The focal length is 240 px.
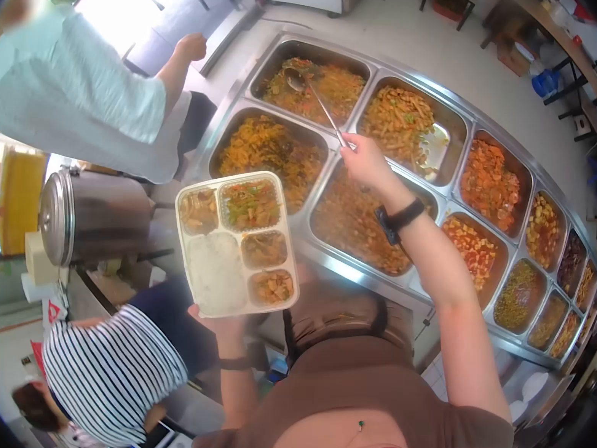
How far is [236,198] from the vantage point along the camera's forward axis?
0.408 metres

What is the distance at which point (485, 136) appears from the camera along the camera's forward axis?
21.22 inches

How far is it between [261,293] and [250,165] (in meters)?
0.332

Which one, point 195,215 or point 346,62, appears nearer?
point 195,215

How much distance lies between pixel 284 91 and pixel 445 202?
58.3 centimetres

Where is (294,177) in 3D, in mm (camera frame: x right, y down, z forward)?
(-11, -135, 673)

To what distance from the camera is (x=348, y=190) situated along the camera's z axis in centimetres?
61.4

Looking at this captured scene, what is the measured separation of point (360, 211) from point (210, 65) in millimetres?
1650

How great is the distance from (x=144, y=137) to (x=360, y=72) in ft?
2.012

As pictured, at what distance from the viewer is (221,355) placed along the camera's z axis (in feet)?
1.319

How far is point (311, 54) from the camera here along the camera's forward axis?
1.985ft

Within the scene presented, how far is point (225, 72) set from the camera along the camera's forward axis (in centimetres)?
154.4

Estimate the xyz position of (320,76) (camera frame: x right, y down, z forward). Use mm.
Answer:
(71, -473, 644)

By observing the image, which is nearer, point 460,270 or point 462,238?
point 460,270

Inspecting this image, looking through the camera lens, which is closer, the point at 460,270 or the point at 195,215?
the point at 460,270

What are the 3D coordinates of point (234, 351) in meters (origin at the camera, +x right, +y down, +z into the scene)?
(-0.126, 0.256, 0.406)

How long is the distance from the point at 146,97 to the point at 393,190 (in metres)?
0.417

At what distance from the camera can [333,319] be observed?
469 millimetres

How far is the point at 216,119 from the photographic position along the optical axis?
602 mm

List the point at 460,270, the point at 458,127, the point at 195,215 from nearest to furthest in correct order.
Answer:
the point at 460,270 → the point at 195,215 → the point at 458,127

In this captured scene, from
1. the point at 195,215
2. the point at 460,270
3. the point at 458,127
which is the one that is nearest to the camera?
the point at 460,270

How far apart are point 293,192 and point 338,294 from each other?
301 mm

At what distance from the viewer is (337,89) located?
23.06 inches
